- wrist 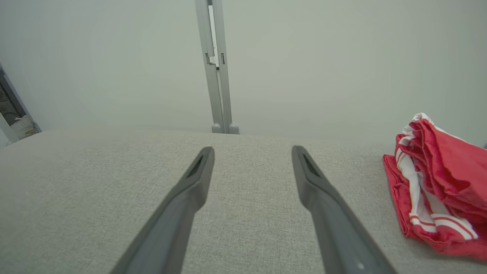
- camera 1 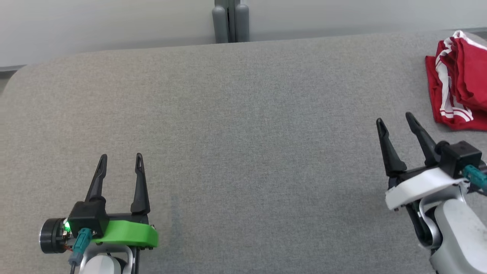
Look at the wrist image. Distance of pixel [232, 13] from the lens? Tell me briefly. About 580 mm from the camera.
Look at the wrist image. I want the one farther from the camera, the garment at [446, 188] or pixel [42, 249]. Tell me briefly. Pixel [42, 249], by depth.
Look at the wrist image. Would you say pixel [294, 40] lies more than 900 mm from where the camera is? No
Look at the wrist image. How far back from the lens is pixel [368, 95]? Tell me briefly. It's roughly 618 mm from the lens.
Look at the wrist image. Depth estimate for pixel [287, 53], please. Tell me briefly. Estimated at 604 mm.
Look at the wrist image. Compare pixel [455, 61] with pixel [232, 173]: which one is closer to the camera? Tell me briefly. Pixel [232, 173] is the nearer one.
